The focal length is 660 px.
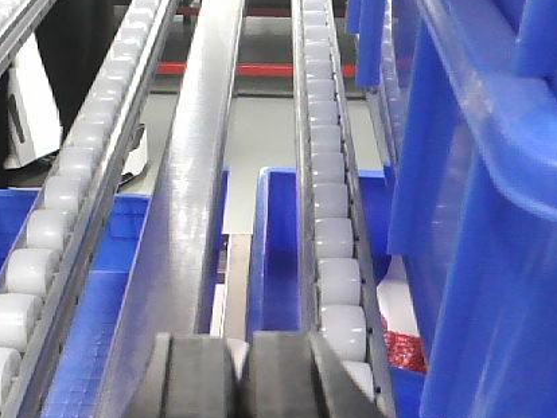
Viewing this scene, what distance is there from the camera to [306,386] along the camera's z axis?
0.320 ft

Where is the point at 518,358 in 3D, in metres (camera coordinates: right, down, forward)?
(0.075, 0.047, 0.218)

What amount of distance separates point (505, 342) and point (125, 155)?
1.086 ft

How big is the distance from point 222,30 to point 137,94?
9.8cm

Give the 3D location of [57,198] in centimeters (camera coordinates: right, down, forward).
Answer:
(-14.1, -0.7, 41.6)

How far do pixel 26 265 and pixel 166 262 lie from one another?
0.09m

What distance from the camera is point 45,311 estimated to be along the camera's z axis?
1.139 ft

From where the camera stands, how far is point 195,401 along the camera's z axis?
0.09 meters

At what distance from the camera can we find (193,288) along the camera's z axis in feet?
1.05

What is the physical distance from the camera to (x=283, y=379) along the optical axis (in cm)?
9.9

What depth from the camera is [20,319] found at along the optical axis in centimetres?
33.1

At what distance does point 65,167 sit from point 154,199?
0.10 m

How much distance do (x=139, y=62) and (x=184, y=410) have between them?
52.3cm

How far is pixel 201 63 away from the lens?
1.757 ft

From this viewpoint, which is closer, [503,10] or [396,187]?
[503,10]

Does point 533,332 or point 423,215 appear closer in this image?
point 533,332

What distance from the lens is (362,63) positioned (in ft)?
1.72

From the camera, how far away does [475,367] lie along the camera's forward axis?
24.2 cm

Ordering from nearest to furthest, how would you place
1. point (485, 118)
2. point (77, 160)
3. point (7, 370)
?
point (485, 118) → point (7, 370) → point (77, 160)

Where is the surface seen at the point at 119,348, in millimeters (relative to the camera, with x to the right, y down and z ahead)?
(-71, 62, 292)

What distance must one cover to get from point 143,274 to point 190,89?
8.27 inches

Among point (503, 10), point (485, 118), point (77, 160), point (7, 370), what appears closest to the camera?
point (485, 118)

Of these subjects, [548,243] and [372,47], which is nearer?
[548,243]
